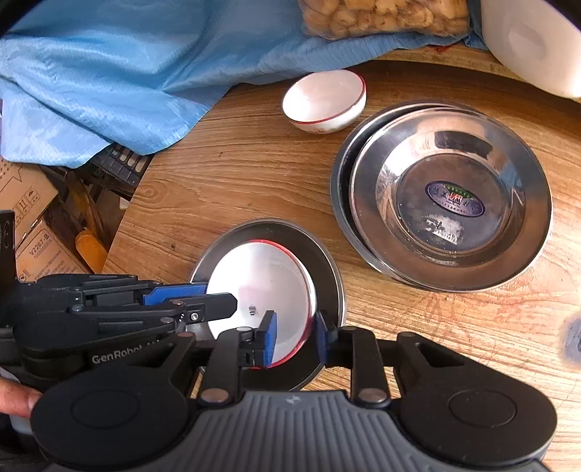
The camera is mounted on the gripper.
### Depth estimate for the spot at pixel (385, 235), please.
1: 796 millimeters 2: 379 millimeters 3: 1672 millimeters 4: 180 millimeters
4: 180 millimeters

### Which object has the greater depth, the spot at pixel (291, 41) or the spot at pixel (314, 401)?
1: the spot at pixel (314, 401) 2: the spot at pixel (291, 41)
2: the spot at pixel (291, 41)

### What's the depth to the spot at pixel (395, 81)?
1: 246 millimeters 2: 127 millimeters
1: 246 millimeters

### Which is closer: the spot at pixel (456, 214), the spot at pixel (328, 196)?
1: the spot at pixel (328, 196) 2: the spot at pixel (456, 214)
2: the spot at pixel (456, 214)

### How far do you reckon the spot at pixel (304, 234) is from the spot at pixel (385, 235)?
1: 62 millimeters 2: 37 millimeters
1: 62 millimeters

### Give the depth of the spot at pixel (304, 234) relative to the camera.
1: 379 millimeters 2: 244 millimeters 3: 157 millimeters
3: 157 millimeters

